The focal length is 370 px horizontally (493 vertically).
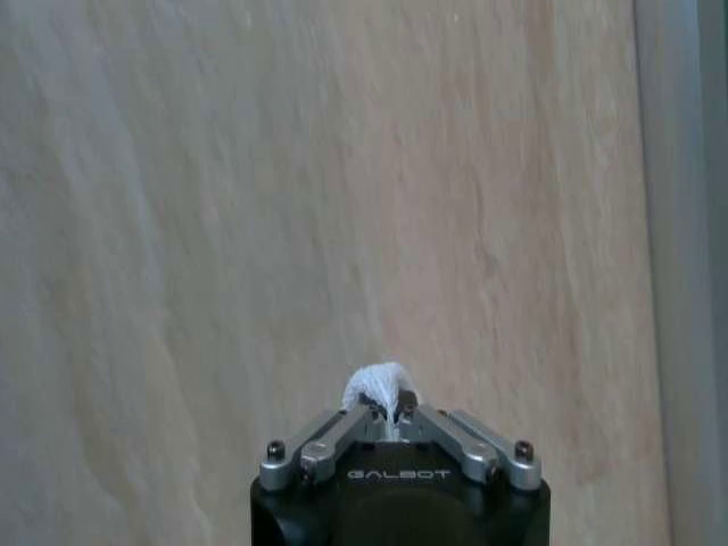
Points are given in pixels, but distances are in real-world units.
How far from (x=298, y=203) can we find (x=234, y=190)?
0.130 ft

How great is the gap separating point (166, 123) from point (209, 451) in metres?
0.156

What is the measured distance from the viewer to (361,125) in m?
0.242

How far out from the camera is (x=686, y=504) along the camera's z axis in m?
0.286

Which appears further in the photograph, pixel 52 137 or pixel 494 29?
pixel 494 29

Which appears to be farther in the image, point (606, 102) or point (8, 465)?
point (606, 102)

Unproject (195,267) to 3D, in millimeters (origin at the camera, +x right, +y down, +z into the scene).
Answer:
(-109, -5, 229)

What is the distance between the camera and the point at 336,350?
0.815ft

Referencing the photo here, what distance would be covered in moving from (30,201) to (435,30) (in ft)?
0.851

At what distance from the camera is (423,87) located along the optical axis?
0.813 ft

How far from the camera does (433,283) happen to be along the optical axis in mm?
258

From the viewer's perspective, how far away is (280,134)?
0.233m

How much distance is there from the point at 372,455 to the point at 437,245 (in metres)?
0.144

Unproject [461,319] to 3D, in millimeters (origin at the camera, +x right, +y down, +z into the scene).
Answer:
(65, 22, 263)

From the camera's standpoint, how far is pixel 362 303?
0.249 metres

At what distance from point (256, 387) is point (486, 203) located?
0.183 metres

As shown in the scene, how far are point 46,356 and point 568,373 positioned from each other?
35.2 cm

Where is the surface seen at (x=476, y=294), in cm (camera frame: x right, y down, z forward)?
(7.6, 0.8, 26.4)

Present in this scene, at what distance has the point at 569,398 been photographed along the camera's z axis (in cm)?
28.3

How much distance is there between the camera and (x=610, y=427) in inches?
11.46

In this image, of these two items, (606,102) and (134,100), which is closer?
(134,100)
